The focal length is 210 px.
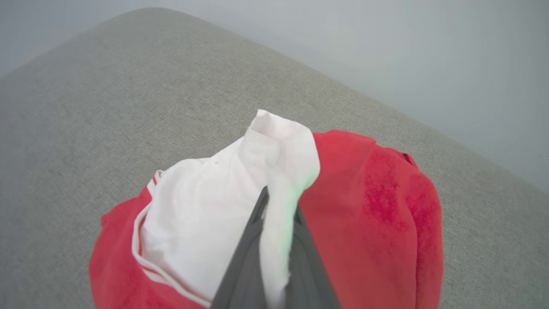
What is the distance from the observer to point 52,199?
0.658 ft

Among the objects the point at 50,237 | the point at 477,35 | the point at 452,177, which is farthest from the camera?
the point at 477,35

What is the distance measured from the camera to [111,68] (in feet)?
0.98

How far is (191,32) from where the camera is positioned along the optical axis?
0.37 metres

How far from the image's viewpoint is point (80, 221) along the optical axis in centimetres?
19.0

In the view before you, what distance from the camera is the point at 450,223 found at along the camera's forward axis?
19.8 centimetres

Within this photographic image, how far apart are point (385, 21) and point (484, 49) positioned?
144mm

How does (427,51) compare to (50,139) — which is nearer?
(50,139)

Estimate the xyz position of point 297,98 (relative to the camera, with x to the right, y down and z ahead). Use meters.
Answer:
(0.032, -0.074, 0.285)

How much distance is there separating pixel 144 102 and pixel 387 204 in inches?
11.37

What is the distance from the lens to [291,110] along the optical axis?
0.27 m

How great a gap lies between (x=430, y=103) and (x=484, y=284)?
1.019 feet

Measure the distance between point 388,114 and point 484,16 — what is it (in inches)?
7.00

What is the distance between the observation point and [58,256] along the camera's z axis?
0.18 m

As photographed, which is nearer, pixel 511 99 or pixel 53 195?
pixel 53 195

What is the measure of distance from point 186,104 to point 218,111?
42mm

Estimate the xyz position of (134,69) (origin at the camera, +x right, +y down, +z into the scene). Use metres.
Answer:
(-0.201, -0.121, 0.300)

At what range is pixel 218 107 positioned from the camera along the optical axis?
0.26m

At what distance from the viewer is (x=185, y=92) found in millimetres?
277

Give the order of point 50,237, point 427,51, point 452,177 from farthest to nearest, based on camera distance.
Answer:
point 427,51
point 452,177
point 50,237

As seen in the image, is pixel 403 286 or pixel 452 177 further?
pixel 452 177

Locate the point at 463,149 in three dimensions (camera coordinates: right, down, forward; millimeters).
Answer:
(240, -5, 265)

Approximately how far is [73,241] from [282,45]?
0.47 metres
